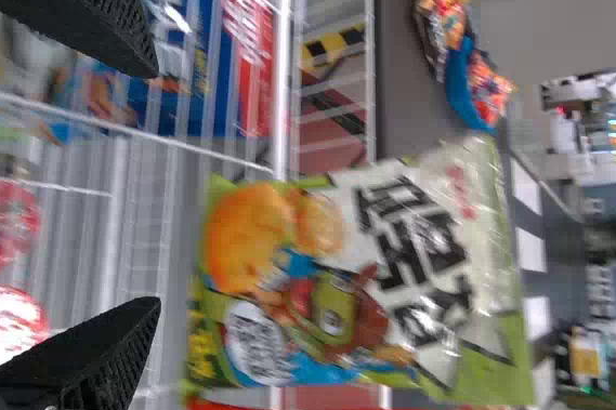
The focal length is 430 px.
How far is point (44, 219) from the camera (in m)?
0.501
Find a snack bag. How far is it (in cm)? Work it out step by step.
Position in the image: (371, 274)
Edge pixels: (198, 261), (514, 271)
Span in pixels = sqrt((514 - 198)**2 + (271 - 261)**2) = 316 px
Physical span ~ 19.6 cm
Depth = focal length * physical span / span in pixels = 430 * 19.6 / 316 = 26.7 cm
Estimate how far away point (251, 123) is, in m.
0.389
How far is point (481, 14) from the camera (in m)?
1.533
